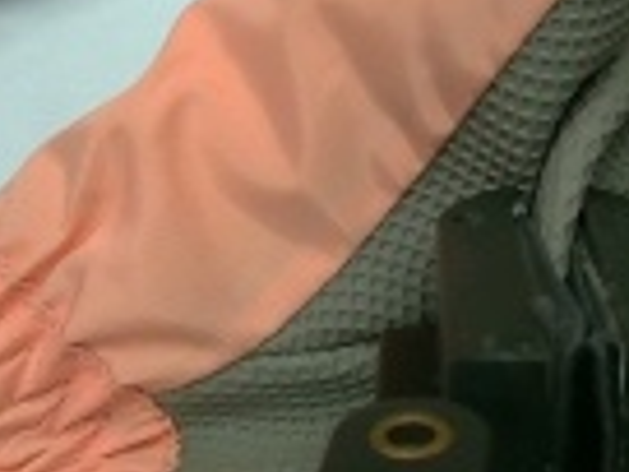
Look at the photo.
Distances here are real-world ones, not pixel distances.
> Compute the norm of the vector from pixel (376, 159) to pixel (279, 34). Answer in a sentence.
The real-world distance between pixel (376, 159) and pixel (279, 34) is approximately 0.022 meters.
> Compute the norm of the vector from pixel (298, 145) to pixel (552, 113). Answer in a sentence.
The real-world distance between pixel (298, 145) and pixel (552, 113) is approximately 0.033 meters.
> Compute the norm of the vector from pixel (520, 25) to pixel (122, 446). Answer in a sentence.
The real-world distance between pixel (520, 25) and pixel (122, 446) is approximately 0.081 meters.
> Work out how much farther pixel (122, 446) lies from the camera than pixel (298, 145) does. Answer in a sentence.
From the camera, pixel (122, 446) is more distant than pixel (298, 145) by 0.020 meters.
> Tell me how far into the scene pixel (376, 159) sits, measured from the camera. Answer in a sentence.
The range from the camera to pixel (376, 159) is 0.117 meters.
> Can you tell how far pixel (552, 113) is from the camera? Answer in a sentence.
From where the picture was taken, pixel (552, 113) is about 0.105 meters away.
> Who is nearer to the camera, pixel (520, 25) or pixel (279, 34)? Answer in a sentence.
Between pixel (520, 25) and pixel (279, 34), the lens is nearest to pixel (520, 25).
